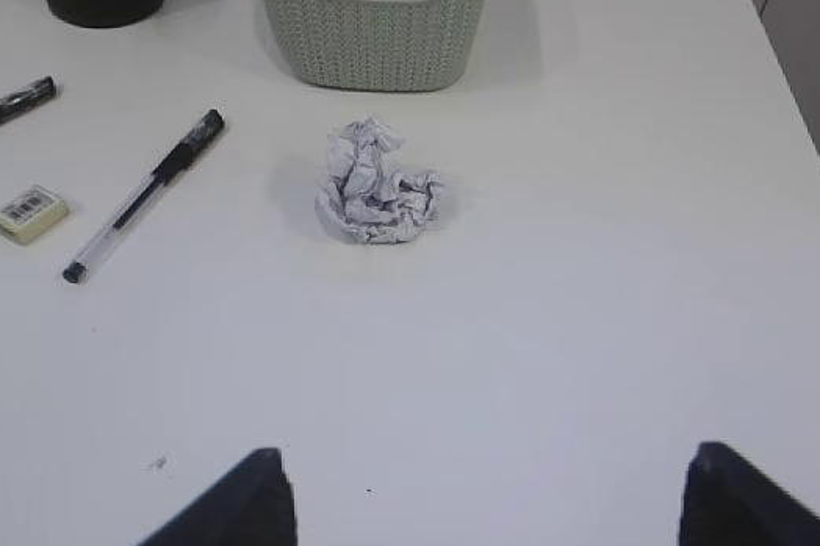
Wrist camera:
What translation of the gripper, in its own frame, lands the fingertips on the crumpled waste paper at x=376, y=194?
Left by 5.5 cm, down by 4.7 cm, forward by 31.6 cm
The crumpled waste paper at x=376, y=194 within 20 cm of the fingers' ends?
No
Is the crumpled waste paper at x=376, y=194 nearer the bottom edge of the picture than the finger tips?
No
